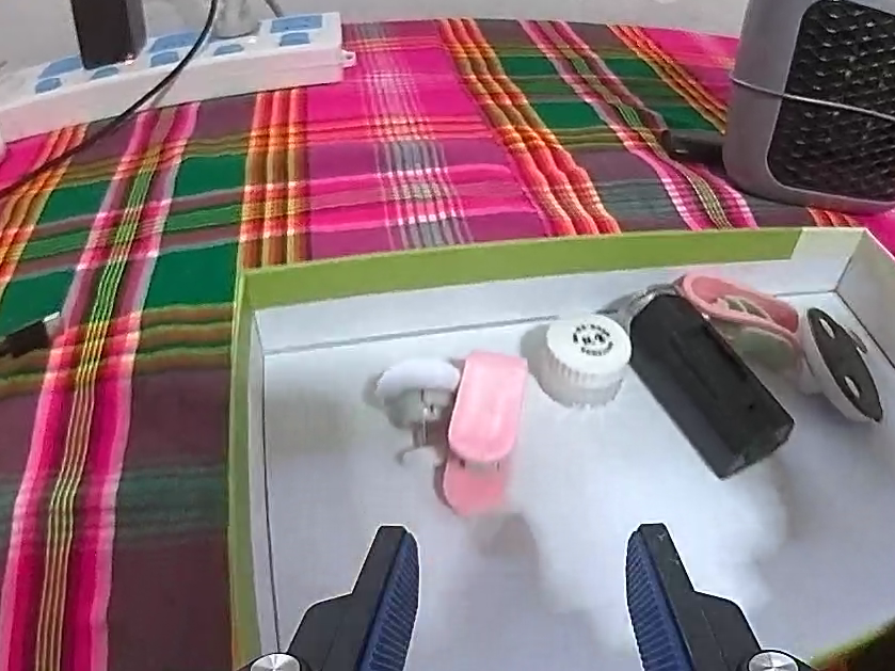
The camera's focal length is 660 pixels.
Query: How wide does the hand have to open to take the pink clip located at (494, 380)?
Result: roughly 17 millimetres
Query: What is the distance between the camera and the green-rimmed box?
Result: I'd say 181 millimetres.
Query: Between the green-rimmed box located at (831, 539) and the pink clip located at (494, 380), what's the distance?
Result: I get 114 millimetres.
Query: What distance is the pink clip located at (494, 380) from the camera at?
Result: 180 millimetres from the camera.
Query: What is the real-world size of the pink clip located at (494, 380) at its longest?
Result: Around 45 millimetres, longest side.
